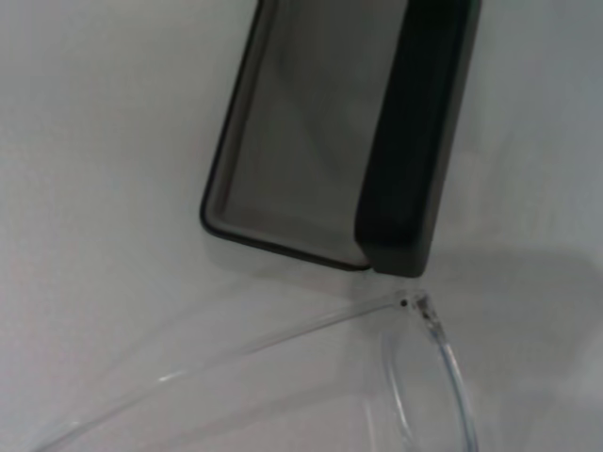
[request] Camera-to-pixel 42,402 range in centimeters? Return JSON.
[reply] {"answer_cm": 19.7}
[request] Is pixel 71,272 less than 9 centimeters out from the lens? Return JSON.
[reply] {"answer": false}
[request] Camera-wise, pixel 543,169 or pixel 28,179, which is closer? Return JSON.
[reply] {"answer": "pixel 28,179"}
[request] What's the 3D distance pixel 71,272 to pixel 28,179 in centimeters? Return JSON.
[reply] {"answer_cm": 3.5}
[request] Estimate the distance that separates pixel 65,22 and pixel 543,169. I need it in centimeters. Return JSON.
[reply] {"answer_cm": 19.0}
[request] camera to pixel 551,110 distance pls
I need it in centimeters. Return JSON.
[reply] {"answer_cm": 23.7}
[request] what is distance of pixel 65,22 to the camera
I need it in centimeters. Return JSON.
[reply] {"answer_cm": 20.2}
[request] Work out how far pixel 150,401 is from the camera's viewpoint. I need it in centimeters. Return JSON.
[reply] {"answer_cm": 20.4}
